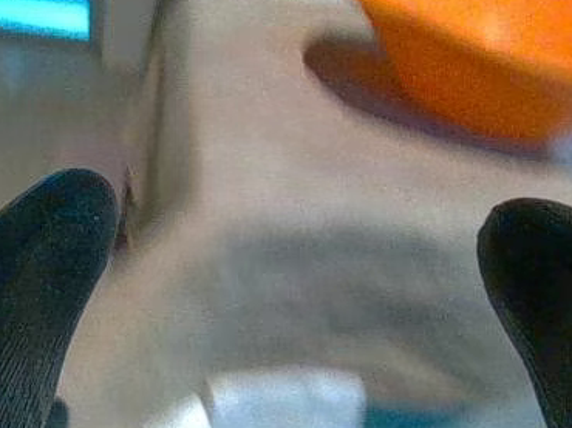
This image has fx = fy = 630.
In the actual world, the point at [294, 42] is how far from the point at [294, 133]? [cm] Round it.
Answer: Best guess: 13 cm.
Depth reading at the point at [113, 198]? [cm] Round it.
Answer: Roughly 11 cm.
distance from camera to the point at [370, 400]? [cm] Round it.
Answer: Its depth is about 26 cm.
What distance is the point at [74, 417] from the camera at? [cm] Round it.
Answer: Its depth is about 19 cm.
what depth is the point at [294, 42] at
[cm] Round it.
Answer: Maybe 37 cm.
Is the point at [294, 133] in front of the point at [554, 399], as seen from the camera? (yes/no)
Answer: no
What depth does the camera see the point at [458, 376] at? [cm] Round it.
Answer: It's roughly 26 cm from the lens.
